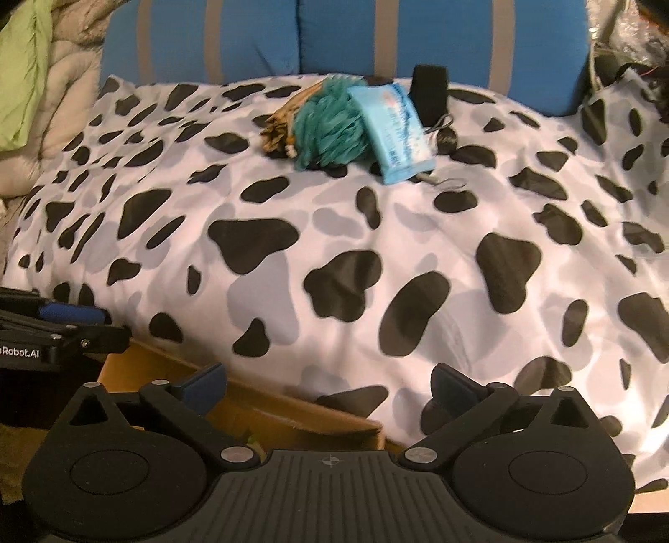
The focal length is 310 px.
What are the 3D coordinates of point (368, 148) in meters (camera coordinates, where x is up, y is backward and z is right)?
(0.173, -0.353, 0.046)

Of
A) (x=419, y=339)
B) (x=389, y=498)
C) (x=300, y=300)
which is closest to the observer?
(x=389, y=498)

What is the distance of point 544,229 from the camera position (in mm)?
276

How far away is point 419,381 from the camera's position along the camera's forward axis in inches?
9.70

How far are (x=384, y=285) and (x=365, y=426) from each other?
12.4 cm

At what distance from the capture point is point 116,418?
6.0cm

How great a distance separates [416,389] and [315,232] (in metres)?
0.181

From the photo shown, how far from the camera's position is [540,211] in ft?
0.952

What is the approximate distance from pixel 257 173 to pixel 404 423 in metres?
0.345

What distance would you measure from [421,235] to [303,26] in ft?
1.801

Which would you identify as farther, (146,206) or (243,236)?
(146,206)

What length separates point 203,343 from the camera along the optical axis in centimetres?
28.7

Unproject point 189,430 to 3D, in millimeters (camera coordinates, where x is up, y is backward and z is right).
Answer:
(-33, -63, -33)

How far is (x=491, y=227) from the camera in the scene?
284mm

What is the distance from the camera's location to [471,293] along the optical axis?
0.839 feet

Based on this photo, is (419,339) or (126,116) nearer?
(419,339)

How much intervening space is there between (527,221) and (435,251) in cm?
11.7

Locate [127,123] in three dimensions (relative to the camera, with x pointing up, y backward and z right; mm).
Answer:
(417, -578, -508)

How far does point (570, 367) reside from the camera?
21.2cm

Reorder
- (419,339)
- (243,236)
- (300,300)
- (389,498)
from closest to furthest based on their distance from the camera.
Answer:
(389,498), (419,339), (300,300), (243,236)

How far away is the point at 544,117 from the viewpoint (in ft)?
1.408

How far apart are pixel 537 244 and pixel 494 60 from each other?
0.409 meters

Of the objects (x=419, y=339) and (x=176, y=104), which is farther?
(x=176, y=104)
